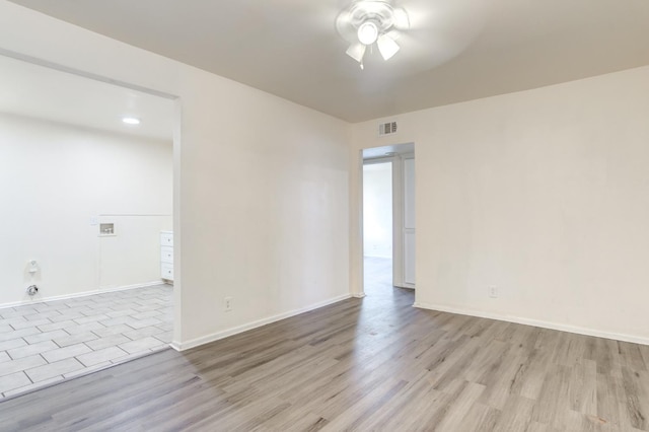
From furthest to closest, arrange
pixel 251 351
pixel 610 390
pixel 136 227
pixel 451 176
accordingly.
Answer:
pixel 136 227 > pixel 451 176 > pixel 251 351 > pixel 610 390

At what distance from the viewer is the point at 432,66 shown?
115 inches

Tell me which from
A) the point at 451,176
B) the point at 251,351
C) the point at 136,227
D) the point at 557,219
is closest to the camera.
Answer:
the point at 251,351

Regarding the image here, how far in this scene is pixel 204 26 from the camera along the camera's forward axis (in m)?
2.36

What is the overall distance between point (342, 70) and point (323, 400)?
103 inches

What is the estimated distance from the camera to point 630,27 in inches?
92.7

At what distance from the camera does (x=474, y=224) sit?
12.8ft

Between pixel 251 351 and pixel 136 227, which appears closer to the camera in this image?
pixel 251 351

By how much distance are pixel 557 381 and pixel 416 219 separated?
7.58 ft

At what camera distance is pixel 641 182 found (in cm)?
304

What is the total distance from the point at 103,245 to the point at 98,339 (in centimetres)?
245

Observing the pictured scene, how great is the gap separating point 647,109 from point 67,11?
4601 mm

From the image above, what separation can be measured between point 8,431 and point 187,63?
2758 millimetres

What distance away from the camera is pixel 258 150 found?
3588mm

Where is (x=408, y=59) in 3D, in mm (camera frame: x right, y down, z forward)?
(683, -1280, 2781)

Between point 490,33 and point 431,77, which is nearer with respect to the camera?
point 490,33

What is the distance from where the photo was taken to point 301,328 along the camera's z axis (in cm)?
349

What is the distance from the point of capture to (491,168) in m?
3.79

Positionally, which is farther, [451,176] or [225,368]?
[451,176]

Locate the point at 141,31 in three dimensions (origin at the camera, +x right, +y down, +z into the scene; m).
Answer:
(-1.30, -1.31, 2.42)

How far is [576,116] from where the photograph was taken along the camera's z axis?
131 inches

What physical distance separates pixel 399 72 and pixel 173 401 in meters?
3.07

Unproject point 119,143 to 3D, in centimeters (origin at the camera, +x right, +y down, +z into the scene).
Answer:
(-323, -114, 535)
